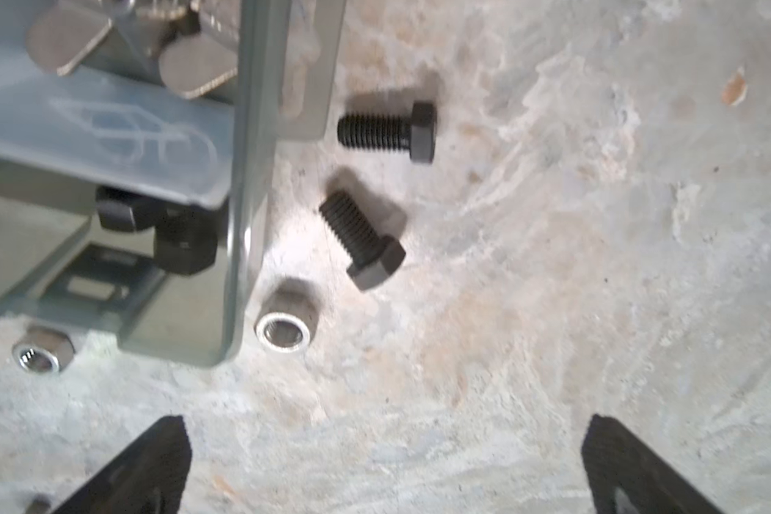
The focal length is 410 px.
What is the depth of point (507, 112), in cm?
14.1
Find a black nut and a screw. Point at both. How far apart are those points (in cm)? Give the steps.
Black nut: pixel (186, 230), depth ≈ 15.1 cm
Screw: pixel (365, 130), depth ≈ 13.6 cm
Difference across the image ≈ 7.3 cm
Depth difference = 15.1 − 13.6 = 1.5 cm
Distance = √(difference across the image² + depth difference²) = √(7.3² + 1.5²) = 7.5 cm
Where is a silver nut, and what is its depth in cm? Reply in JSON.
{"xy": [43, 352], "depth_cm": 19.4}
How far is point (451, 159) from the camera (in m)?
0.15
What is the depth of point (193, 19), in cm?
11.9
